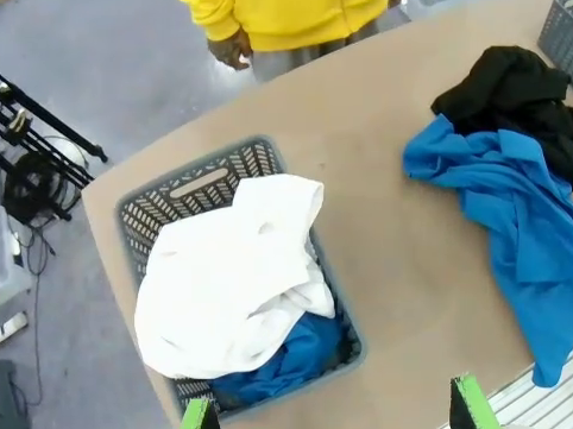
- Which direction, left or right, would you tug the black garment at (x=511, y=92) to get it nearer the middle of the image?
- Left.
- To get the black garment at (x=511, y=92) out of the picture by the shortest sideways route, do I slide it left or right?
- Right.
